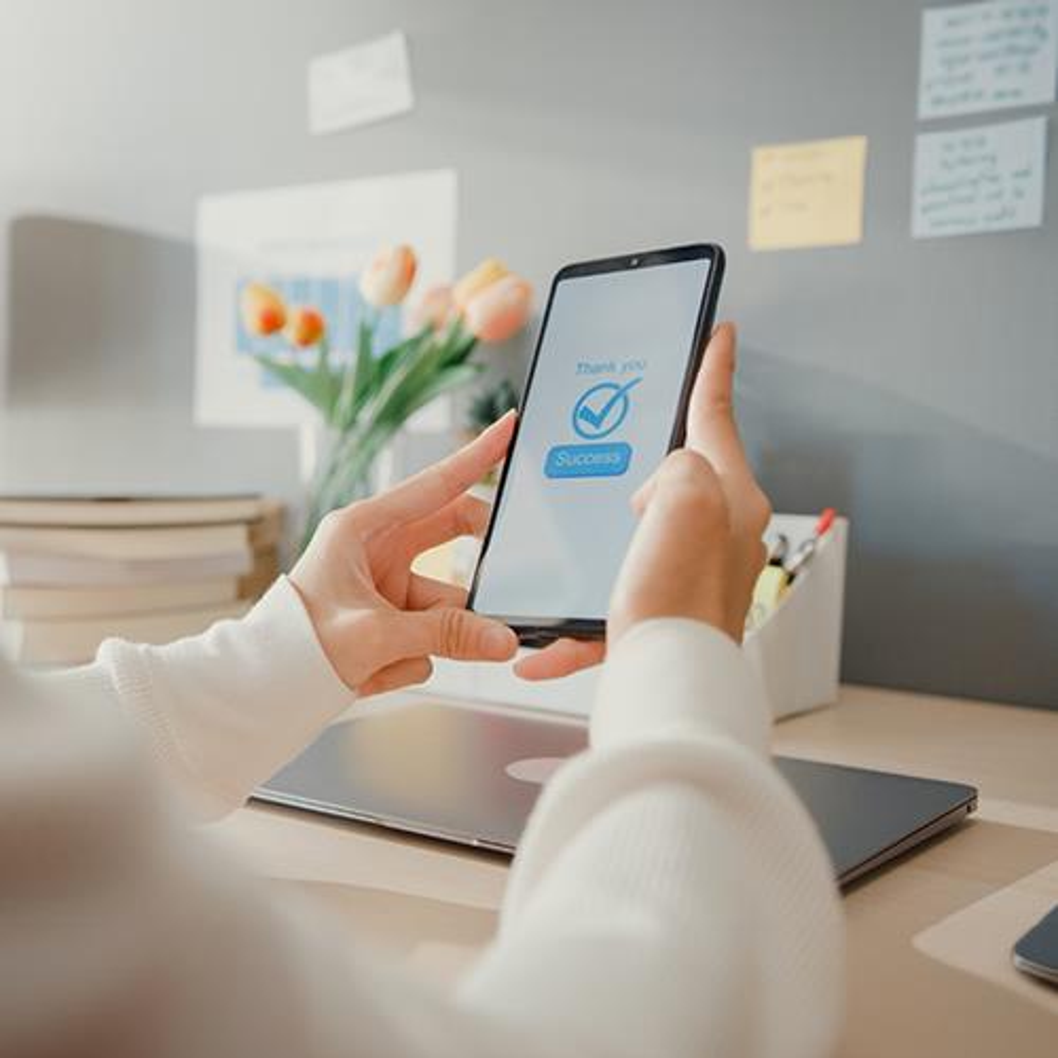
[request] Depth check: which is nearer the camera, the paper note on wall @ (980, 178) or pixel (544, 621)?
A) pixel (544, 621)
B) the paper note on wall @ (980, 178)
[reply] A) pixel (544, 621)
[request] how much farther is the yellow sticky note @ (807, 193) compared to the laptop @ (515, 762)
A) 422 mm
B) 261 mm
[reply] B) 261 mm
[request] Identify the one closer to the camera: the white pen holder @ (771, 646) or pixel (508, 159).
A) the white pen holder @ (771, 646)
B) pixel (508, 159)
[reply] A) the white pen holder @ (771, 646)
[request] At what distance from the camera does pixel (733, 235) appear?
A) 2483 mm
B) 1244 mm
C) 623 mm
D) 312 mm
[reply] B) 1244 mm
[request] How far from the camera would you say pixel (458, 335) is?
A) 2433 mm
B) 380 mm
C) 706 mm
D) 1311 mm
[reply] D) 1311 mm
